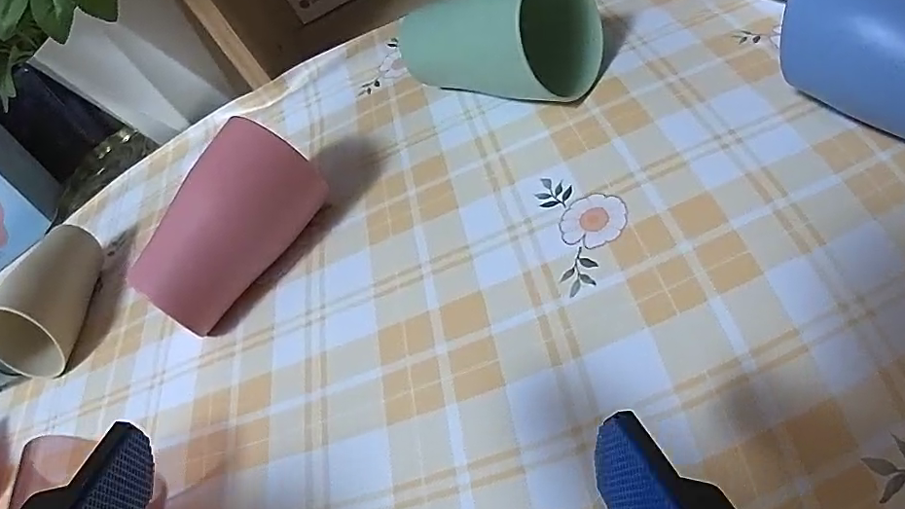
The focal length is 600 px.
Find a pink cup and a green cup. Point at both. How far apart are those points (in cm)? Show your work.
Pink cup: pixel (244, 200), depth: about 29.9 cm
Green cup: pixel (521, 55), depth: about 26.6 cm
Gap in the image plane: about 15.0 cm
Depth gap = 29.9 - 26.6 = 3.3 cm
Total distance = sqrt(gap in the image plane^2 + depth gap^2) = sqrt(15.0^2 + 3.3^2) = 15.4 cm
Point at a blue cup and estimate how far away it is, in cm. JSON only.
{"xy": [840, 43], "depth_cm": 16.9}
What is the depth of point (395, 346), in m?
0.26
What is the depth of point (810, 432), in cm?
14.4
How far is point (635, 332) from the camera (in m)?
0.20
